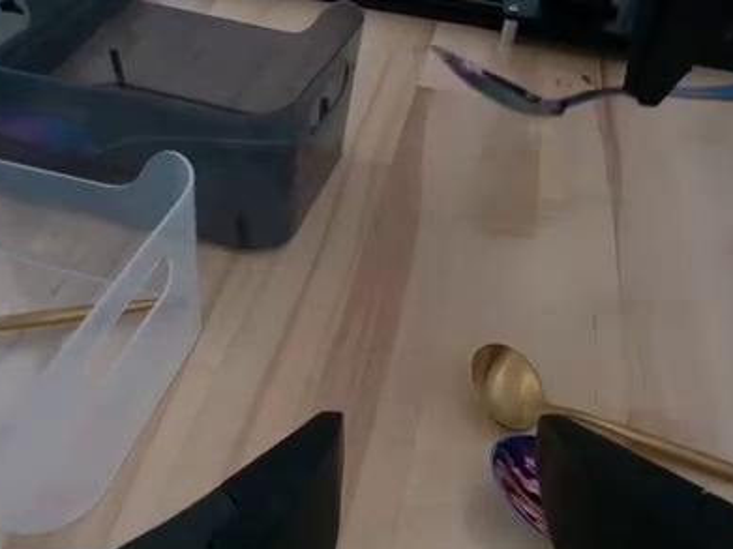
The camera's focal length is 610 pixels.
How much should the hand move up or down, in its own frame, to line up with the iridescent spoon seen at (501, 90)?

up by 3.1 inches

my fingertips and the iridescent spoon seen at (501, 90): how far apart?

16.1 inches

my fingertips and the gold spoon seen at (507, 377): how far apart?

6.0 inches

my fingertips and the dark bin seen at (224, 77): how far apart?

14.2 inches

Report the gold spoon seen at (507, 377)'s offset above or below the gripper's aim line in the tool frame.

down by 1.8 inches

